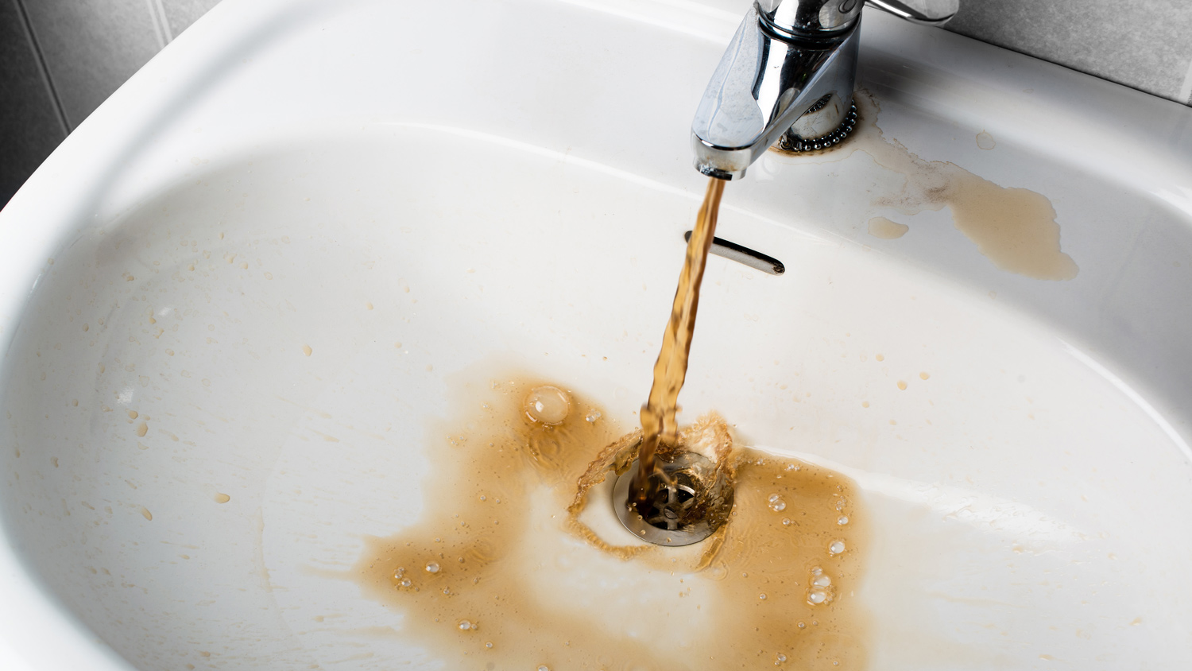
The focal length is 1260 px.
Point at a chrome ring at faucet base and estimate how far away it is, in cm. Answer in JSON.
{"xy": [822, 141], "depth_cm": 63.3}
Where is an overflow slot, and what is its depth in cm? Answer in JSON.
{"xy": [744, 255], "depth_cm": 63.5}
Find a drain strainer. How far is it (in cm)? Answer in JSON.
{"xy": [676, 502], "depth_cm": 69.4}
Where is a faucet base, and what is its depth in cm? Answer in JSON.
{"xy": [819, 122], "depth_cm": 62.4}
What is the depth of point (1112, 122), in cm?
61.4
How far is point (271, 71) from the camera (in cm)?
67.4
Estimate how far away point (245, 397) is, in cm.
63.9
